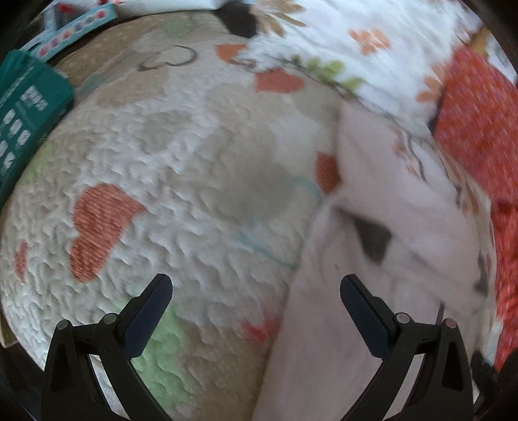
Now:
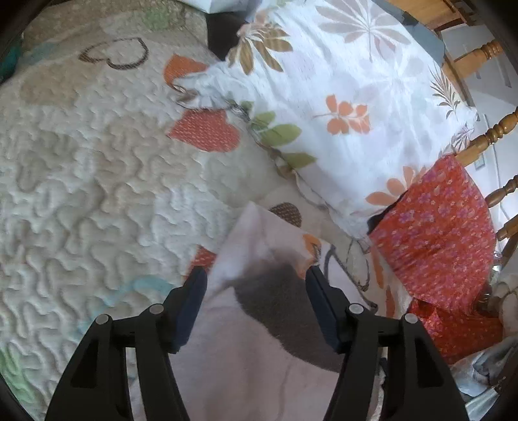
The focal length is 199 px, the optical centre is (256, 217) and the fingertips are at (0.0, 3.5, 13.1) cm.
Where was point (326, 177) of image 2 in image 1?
[379, 91]
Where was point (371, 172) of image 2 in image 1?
[409, 76]
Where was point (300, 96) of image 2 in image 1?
[330, 38]
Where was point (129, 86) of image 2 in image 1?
[201, 72]
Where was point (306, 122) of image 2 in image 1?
[344, 55]
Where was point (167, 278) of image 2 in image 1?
[304, 176]
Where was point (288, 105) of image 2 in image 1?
[325, 47]
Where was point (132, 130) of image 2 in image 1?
[228, 93]
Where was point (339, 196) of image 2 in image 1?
[395, 104]
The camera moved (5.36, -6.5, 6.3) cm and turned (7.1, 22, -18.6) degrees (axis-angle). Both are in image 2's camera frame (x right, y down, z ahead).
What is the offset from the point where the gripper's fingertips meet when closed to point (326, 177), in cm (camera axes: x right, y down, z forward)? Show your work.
Same point in image 1: (379, 91)
Lens distortion: too large to triangulate
Depth: about 29.1 cm
Right of the camera: about 10.8 cm
Down from the camera: about -6.1 cm
Offset = (right, down, depth) - fingertips = (10.8, -6.1, 29.1) - (0.0, 3.5, 13.1) = (10.8, -9.6, 16.0) cm
Between the fingers? no
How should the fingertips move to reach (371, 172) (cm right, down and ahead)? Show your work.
Same point in image 1: (409, 76)
Lens distortion: too large to triangulate
Depth: about 26.9 cm
Right of the camera: about 18.0 cm
Down from the camera: about -7.0 cm
Offset = (right, down, depth) - fingertips = (18.0, -7.0, 26.9) - (0.0, 3.5, 13.1) = (18.0, -10.5, 13.8) cm
Between the fingers? no
